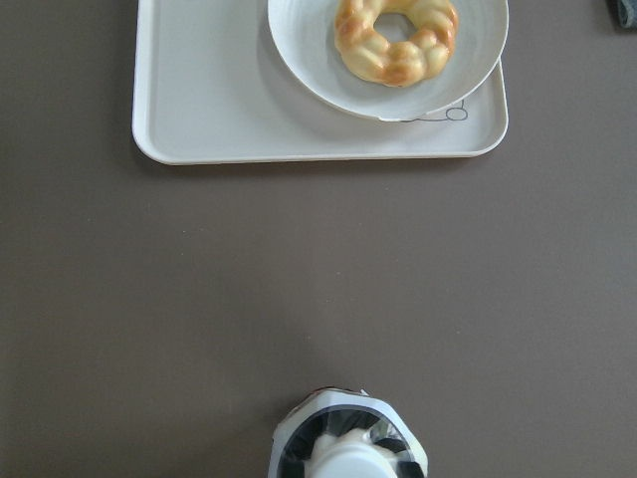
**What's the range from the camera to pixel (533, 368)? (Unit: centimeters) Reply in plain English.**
In camera coordinates, pixel (533, 368) has a depth of 35.3 cm.

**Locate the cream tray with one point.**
(200, 111)

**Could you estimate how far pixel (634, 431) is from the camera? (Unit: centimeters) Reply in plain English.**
In this image, the depth of pixel (634, 431) is roughly 34.5 cm.

